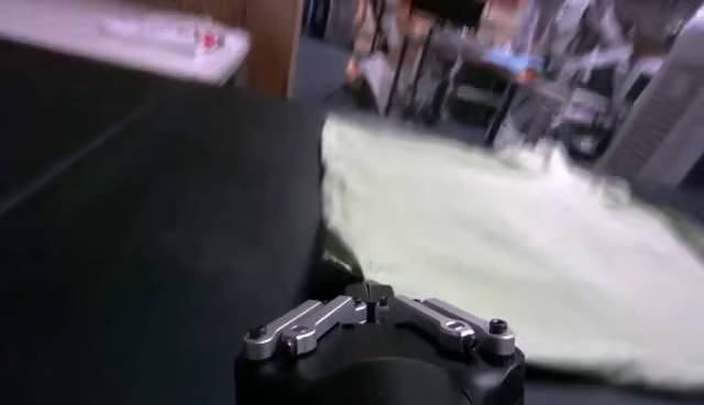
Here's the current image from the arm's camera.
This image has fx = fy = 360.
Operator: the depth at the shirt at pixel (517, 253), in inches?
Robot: ~15.3 inches
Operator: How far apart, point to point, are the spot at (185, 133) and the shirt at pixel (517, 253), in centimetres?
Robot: ~41.7 centimetres
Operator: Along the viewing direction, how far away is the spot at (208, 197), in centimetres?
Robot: ~35.0 centimetres
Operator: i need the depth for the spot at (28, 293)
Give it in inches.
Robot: ~8.8 inches
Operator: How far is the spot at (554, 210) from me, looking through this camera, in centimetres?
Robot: ~50.9 centimetres
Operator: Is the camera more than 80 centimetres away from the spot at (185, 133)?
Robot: No
